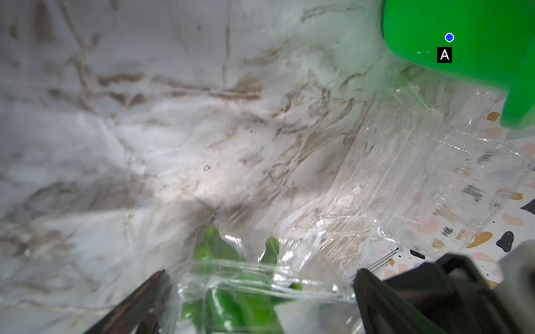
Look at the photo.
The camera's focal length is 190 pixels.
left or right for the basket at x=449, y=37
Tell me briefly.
Going by the photo, right.
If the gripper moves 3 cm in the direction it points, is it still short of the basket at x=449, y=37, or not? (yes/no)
yes
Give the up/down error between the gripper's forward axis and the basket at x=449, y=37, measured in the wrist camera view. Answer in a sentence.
Go 10.4 cm up.
